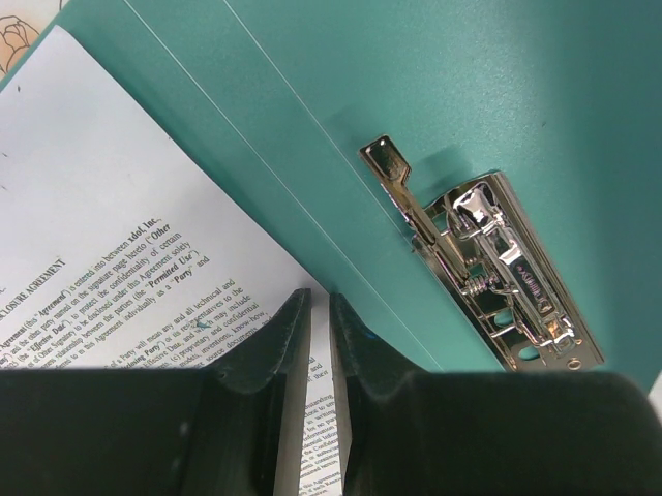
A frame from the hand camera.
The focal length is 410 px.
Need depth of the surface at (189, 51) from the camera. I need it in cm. ~11.0 centimeters
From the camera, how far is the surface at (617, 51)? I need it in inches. ~4.2 inches
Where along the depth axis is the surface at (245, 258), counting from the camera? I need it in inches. ~5.6 inches
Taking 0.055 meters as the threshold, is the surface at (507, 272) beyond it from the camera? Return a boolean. true
